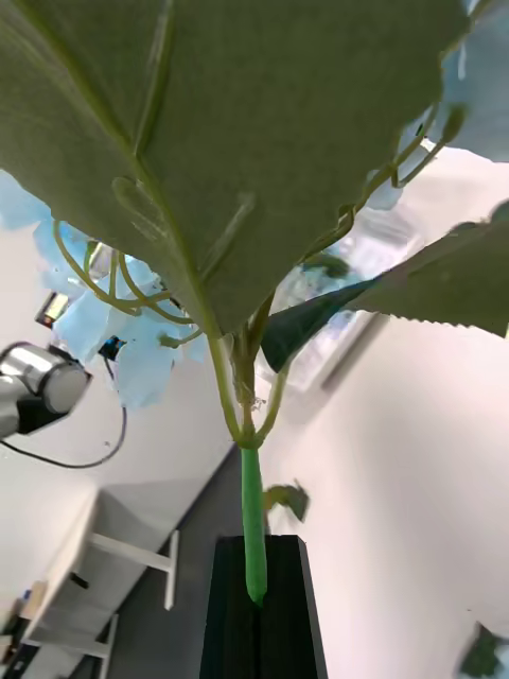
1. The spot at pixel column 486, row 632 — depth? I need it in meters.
Approximately 0.334 m.
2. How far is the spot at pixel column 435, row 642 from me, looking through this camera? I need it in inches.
About 14.6 in.
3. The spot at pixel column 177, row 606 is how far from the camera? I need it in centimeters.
Close to 264.0 cm.
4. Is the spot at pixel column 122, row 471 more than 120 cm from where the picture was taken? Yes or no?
yes
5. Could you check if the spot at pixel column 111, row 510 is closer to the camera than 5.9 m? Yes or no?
yes
